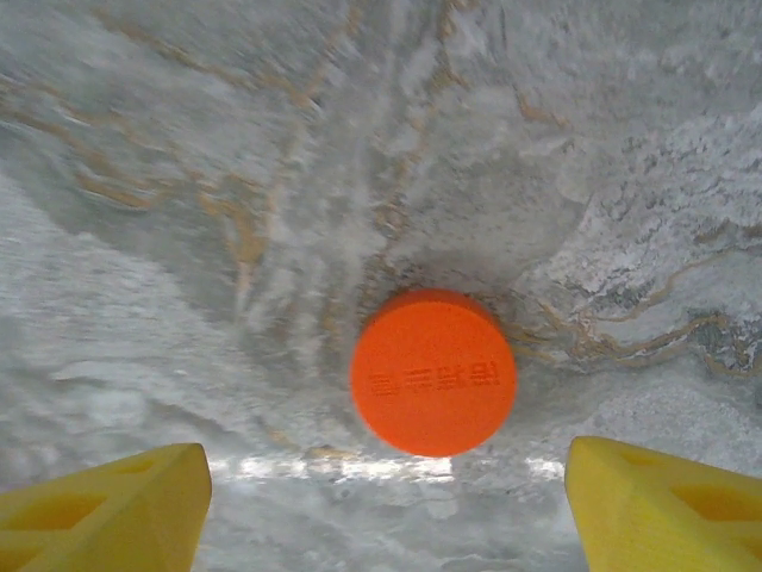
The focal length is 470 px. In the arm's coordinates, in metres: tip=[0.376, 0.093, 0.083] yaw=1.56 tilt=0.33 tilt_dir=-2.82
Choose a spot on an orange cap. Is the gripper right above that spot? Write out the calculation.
Orange cap: at (432, 375)
Going straight down, the gripper lands at: (404, 381)
Offset right in the picture ≈ 0.009 m
Offset up in the picture ≈ 0.002 m
Picture right, in the arm's axes = (cos(yaw), sin(yaw)) = (cos(1.56), sin(1.56)) = (0.011, 1.000)
Picture up, in the arm's axes = (-sin(yaw), cos(yaw)) = (-1.000, 0.011)
Move = offset right × picture right + offset up × picture up = 0.009 × (0.011, 1.000) + 0.002 × (-1.000, 0.011) = (-0.002, 0.009) m
New position = tip + move = (0.376, 0.093) + (-0.002, 0.009) = (0.374, 0.102) m
Length of the move = √((-0.002)² + 0.009²) = 0.009 m
Lined up (within 0.02 m)? 0.009 < 0.02, so yes
